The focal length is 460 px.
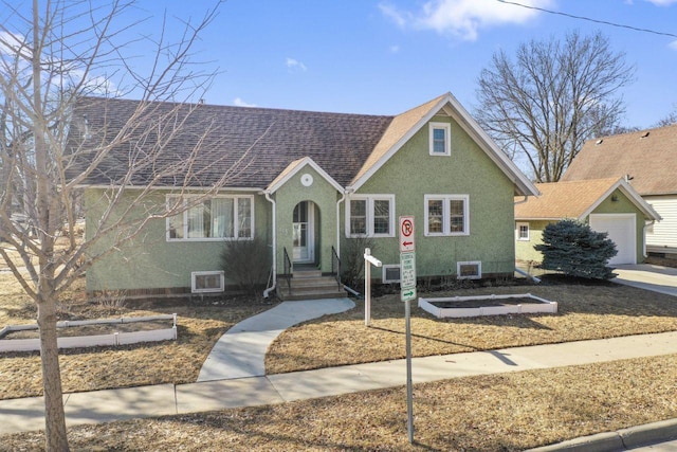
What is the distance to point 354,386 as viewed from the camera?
6543 millimetres

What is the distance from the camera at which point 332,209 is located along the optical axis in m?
13.9

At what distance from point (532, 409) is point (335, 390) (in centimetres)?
253

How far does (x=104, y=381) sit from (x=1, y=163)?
11.2 ft

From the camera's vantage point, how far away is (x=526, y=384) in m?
6.57

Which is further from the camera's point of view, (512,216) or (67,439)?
(512,216)

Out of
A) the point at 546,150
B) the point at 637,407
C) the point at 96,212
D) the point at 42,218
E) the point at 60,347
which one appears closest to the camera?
the point at 42,218

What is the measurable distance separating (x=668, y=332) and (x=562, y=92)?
32237 millimetres

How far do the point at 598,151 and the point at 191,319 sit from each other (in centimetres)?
2815

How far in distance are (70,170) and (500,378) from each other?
369 inches

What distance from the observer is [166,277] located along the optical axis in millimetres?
13445

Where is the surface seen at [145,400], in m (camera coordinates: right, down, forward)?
(-2.52, 2.28, 6.07)

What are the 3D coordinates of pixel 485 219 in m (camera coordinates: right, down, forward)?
(5.07, -0.22, 16.06)

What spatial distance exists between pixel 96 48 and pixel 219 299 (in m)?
9.67

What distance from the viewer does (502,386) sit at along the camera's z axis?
21.3 ft

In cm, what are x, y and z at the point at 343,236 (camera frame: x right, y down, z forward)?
(15, 34, 1478)

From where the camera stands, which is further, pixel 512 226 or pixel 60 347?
pixel 512 226

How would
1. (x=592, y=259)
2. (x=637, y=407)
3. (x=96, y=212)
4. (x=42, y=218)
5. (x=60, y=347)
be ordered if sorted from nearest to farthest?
1. (x=42, y=218)
2. (x=637, y=407)
3. (x=60, y=347)
4. (x=96, y=212)
5. (x=592, y=259)

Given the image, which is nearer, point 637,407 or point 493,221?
point 637,407

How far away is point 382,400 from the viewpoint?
19.6 ft

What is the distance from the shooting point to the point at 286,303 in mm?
12305

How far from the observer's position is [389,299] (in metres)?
12.9

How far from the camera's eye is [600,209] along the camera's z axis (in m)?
20.2
